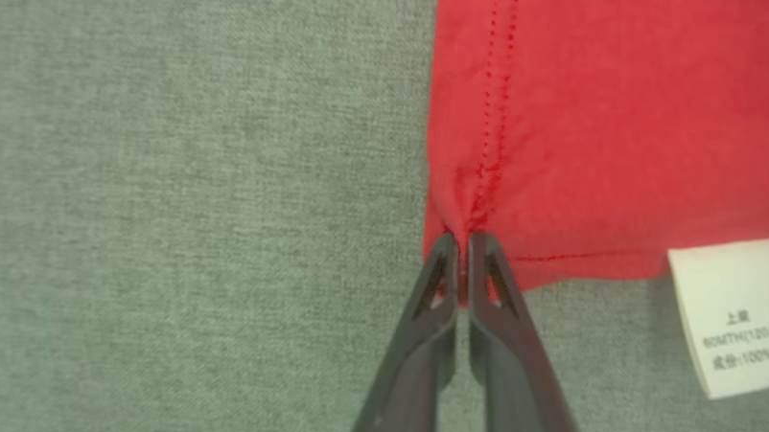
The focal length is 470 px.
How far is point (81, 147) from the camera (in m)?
0.108
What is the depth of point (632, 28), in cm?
11.2
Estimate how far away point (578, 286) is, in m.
0.112
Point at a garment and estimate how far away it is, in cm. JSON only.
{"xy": [753, 50], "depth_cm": 11.3}
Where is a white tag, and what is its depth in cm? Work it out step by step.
Position in the image: (732, 278)
Edges: (724, 244), (752, 392)
Size in pixels = sqrt((752 - 724)^2 + (392 - 244)^2) = 151 px
Actual size ≈ 3.2 cm
Distance = focal length * actual size / size in pixels = 470 * 3.2 / 151 = 10.0 cm
